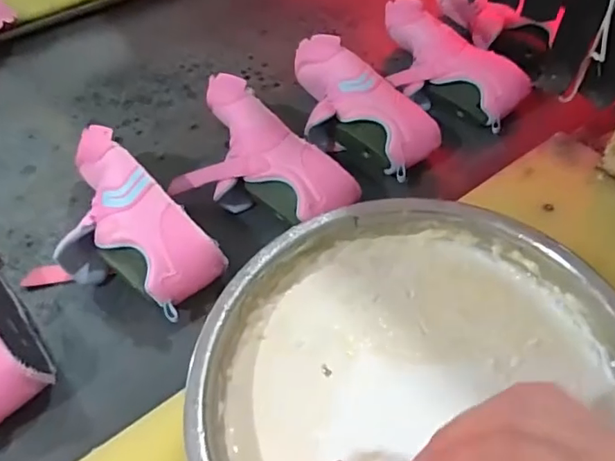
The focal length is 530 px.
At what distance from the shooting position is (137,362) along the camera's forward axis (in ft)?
1.81

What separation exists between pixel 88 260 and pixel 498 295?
1.432ft

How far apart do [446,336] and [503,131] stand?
437 mm

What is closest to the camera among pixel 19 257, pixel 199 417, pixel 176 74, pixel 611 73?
pixel 199 417

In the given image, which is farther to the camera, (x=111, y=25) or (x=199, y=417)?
(x=111, y=25)

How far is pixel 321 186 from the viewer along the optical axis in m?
0.62

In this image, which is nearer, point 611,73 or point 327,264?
point 327,264

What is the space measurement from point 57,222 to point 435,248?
48.2cm

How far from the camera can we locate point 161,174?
71.9cm

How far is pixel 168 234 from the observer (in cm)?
55.8

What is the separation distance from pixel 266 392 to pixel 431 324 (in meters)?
0.15

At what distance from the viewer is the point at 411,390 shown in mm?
406

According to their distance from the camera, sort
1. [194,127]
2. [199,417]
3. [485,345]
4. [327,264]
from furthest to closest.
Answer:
[194,127], [327,264], [485,345], [199,417]

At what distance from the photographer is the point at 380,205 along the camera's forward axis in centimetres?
48.4

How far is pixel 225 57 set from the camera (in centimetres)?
88.9

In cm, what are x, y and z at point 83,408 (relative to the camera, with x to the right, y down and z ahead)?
(-21.6, 17.3, 52.9)

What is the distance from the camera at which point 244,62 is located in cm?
88.9

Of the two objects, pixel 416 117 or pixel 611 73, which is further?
pixel 416 117

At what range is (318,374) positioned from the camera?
0.42m

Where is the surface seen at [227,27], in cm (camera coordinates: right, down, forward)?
(-14.6, -37.5, 99.1)

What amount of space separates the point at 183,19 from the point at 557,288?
815mm

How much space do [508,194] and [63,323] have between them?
20.63 inches

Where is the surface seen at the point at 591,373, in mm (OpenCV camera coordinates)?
(226, 114, 407)
